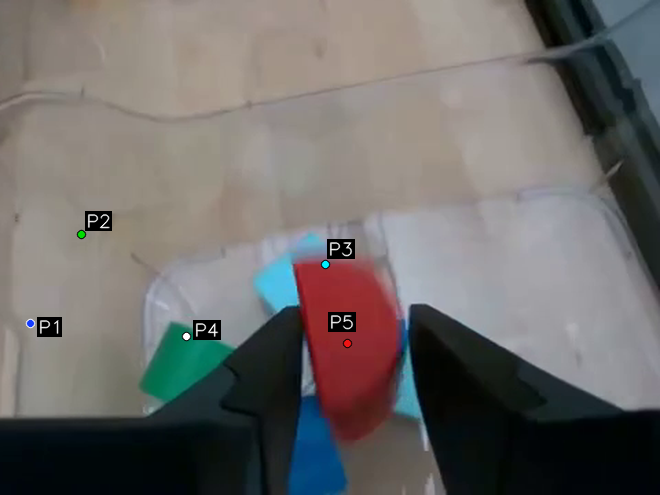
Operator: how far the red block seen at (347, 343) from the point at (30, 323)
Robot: around 183 mm
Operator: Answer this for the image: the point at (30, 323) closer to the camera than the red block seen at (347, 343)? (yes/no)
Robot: no
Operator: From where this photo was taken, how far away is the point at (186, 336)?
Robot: around 177 mm
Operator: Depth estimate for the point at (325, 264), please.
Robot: around 103 mm
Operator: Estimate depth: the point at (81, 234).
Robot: around 221 mm
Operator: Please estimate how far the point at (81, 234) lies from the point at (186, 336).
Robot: around 92 mm
